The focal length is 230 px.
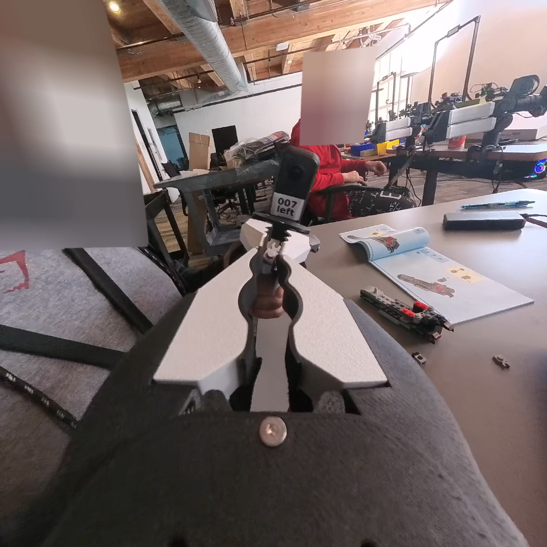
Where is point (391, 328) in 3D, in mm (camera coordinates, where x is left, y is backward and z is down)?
(-163, -316, 75)

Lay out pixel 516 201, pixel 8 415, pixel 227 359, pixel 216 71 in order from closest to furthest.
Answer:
1. pixel 227 359
2. pixel 8 415
3. pixel 516 201
4. pixel 216 71

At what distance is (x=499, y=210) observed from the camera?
56.1 centimetres

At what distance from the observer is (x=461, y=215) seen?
52.6cm

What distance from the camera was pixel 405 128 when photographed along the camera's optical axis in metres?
1.602

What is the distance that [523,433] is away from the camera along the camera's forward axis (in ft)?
0.637

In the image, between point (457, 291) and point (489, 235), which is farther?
point (489, 235)

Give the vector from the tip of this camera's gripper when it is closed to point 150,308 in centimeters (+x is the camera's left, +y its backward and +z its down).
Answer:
(13.3, -9.9, 5.4)

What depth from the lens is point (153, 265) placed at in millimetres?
299

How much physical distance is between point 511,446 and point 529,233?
1.517 feet

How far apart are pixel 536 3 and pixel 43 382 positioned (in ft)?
19.776

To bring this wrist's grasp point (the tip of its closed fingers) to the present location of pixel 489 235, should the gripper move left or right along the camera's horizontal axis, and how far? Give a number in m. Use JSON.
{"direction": "right", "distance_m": 0.445}

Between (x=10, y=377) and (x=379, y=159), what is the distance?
274.0 centimetres

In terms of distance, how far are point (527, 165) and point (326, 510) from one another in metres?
1.617

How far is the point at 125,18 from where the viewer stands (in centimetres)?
401.8

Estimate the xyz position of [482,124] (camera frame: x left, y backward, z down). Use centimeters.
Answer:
(-96.1, -105.6, -68.4)

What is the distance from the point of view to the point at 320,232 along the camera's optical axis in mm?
649

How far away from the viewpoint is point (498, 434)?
0.196 meters

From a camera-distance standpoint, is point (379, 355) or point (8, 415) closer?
point (379, 355)

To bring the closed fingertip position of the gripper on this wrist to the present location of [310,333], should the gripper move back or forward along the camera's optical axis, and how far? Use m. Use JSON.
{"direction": "back", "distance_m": 0.074}

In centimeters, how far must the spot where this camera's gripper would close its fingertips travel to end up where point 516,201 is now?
74.0

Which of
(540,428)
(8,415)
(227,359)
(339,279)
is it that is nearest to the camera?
(227,359)

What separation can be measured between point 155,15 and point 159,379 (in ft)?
21.240

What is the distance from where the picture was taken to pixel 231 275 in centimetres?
10.8

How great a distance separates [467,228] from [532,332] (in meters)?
0.315

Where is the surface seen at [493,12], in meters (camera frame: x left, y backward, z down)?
(-3.468, -3.616, -4.119)

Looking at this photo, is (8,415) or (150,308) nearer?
(8,415)
